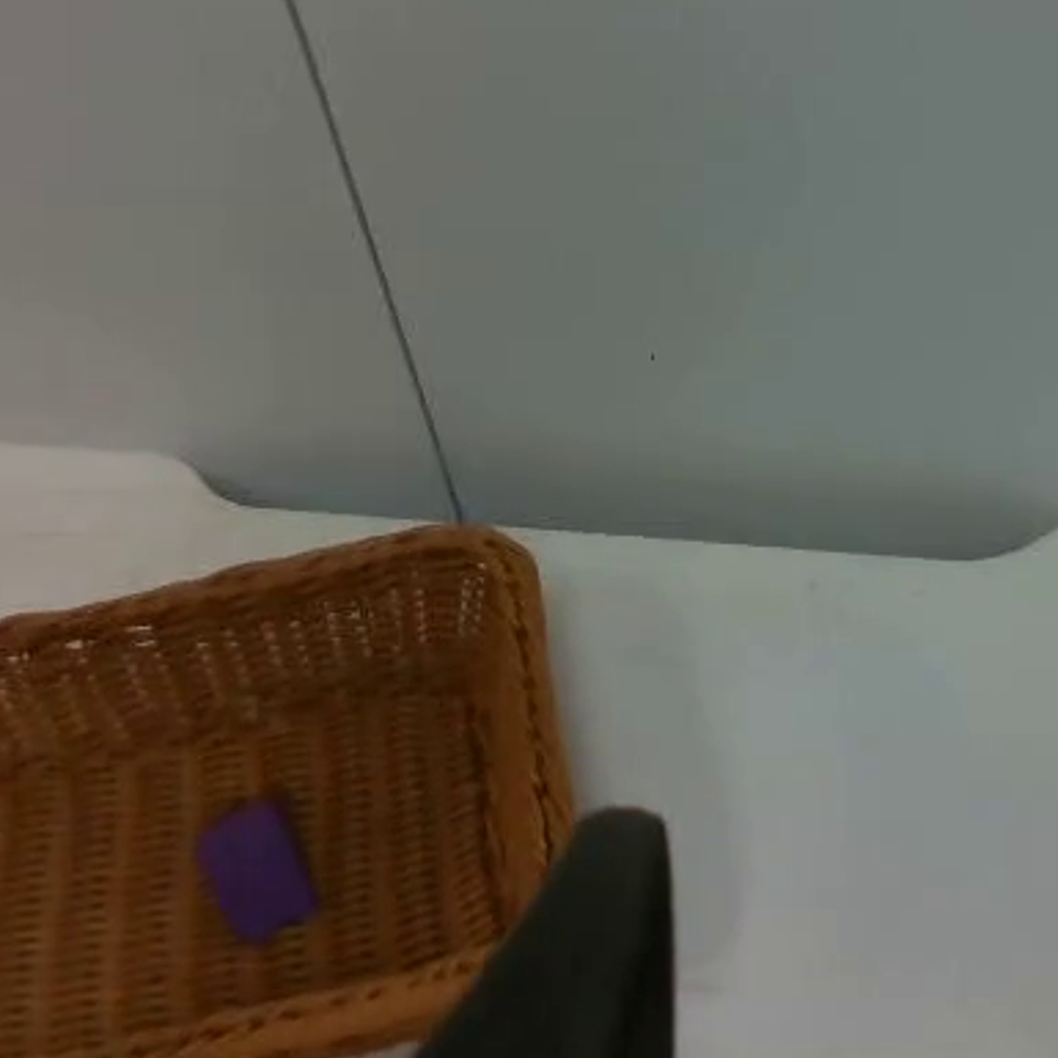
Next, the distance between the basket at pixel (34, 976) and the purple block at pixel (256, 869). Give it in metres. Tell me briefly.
Estimated: 0.090 metres.
